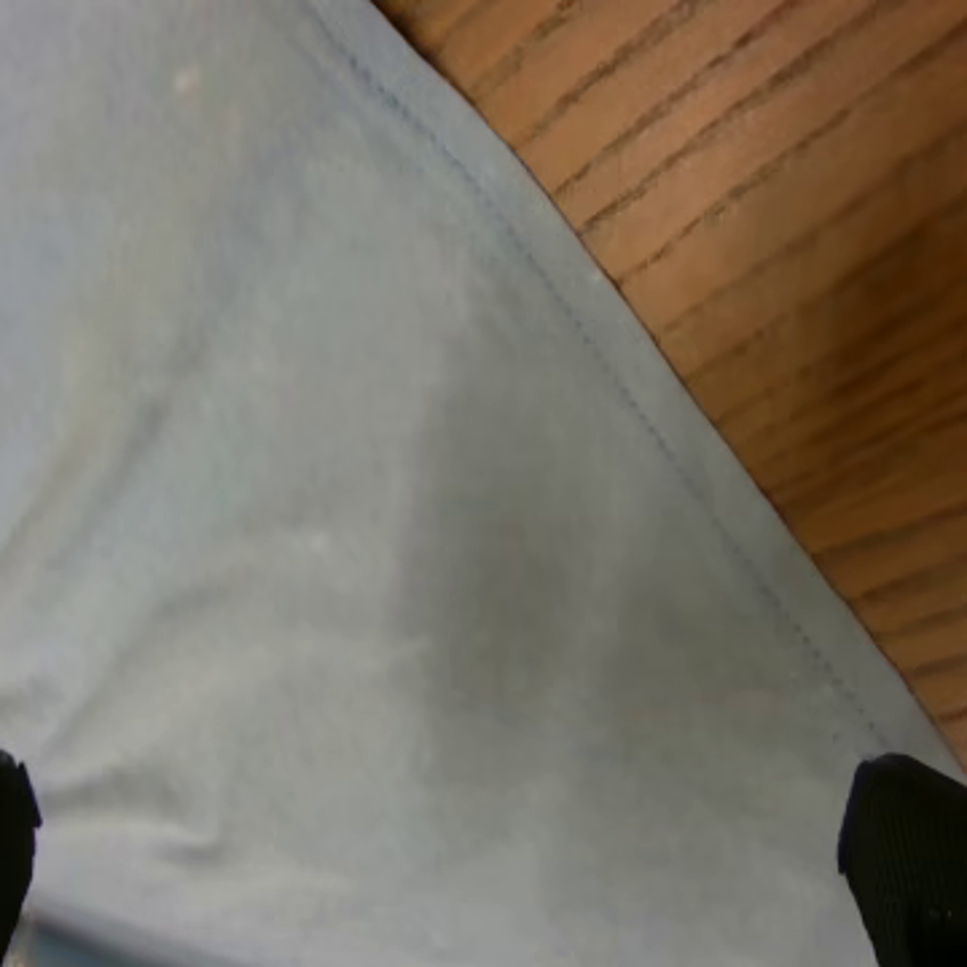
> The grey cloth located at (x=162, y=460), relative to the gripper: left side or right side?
Left.
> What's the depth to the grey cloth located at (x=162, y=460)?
197 mm.
